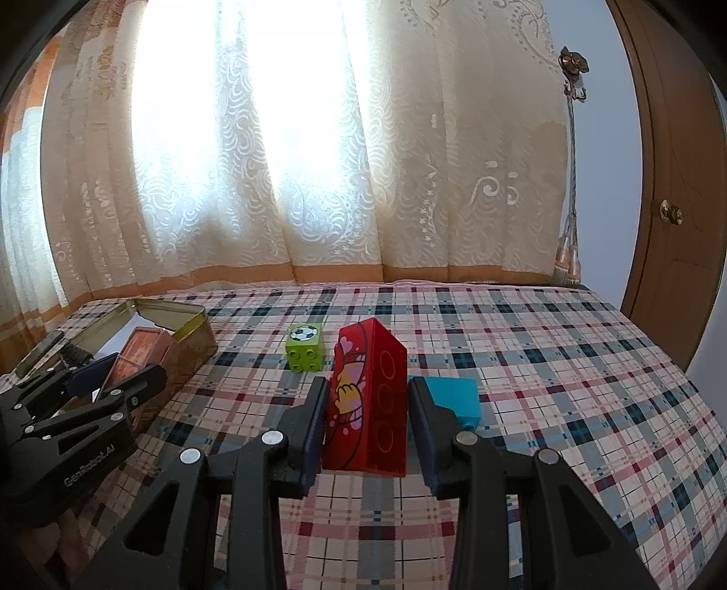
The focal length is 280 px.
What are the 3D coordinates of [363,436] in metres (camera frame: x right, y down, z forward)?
(-0.001, 0.042, 0.089)

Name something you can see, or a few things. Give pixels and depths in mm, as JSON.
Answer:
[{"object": "red toy brick", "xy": [368, 400], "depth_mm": 97}, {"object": "green brick", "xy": [306, 347], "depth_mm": 246}, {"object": "teal brick", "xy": [457, 402], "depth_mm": 175}]

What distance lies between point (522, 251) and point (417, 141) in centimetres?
24.2

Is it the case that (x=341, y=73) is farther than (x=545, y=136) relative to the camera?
No

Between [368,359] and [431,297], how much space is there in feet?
0.973

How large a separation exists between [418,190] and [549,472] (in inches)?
15.00

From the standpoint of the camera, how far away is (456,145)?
322 millimetres

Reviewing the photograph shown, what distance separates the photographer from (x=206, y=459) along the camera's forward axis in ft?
0.216

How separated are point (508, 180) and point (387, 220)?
0.195 meters

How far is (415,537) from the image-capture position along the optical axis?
119mm

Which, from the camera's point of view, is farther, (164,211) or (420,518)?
(164,211)

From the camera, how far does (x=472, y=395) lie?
0.590 feet

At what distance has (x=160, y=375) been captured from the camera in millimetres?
139

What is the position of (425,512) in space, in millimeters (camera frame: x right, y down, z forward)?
(35, 120, 133)

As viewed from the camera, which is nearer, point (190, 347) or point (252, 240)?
point (190, 347)

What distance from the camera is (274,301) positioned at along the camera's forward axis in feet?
1.297

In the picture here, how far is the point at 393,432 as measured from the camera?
0.332ft

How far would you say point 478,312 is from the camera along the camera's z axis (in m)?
0.343
